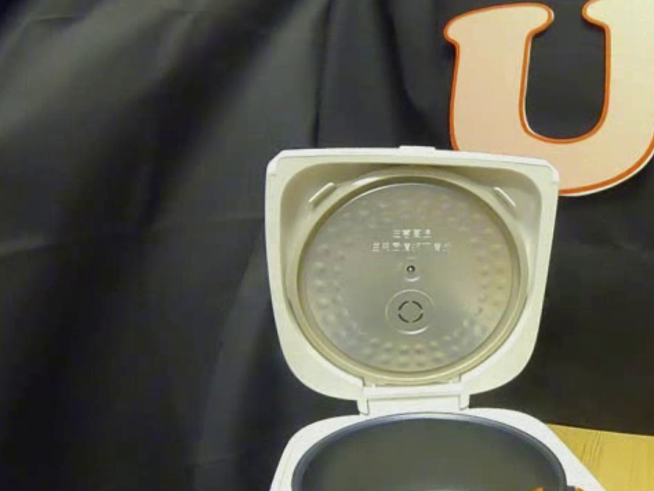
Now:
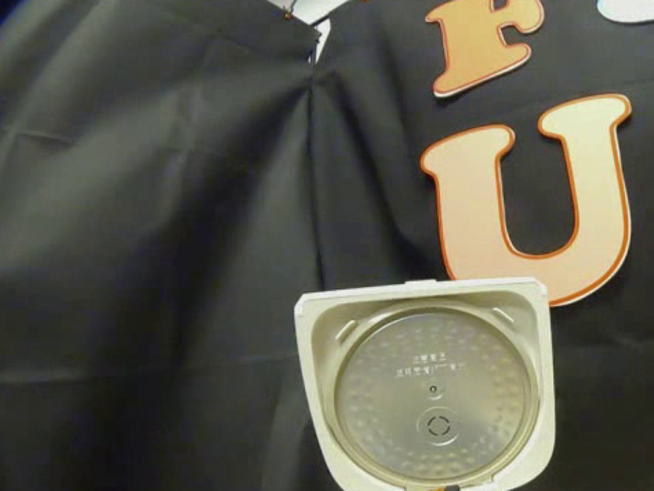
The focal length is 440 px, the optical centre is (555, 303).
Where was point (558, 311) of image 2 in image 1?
[566, 201]
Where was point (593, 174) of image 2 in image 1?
[634, 67]
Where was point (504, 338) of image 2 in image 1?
[500, 222]
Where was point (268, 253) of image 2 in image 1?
[262, 113]
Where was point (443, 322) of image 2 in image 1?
[436, 195]
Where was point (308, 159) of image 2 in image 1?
[324, 22]
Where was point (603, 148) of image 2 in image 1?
[651, 44]
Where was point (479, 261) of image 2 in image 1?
[489, 135]
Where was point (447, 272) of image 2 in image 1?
[451, 142]
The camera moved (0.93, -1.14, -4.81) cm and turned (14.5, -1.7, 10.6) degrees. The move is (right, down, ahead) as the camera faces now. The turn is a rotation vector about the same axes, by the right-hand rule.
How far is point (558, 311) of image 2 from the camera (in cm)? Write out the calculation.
Match in image 1: (566, 201)
Lens distortion: too large to triangulate
Depth ≈ 58.7 cm
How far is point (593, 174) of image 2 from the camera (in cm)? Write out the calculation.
Match in image 1: (634, 67)
Lens distortion: too large to triangulate
Depth ≈ 55.7 cm
